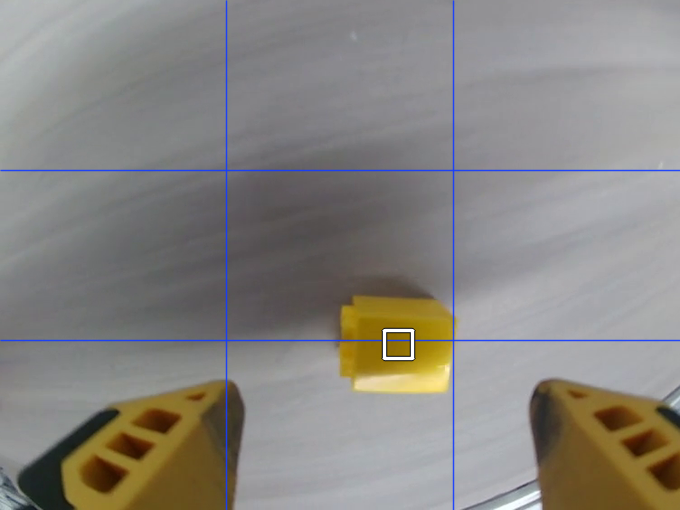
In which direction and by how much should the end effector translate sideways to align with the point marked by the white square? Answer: 0.5 cm right
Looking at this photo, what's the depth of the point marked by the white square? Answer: 13.5 cm
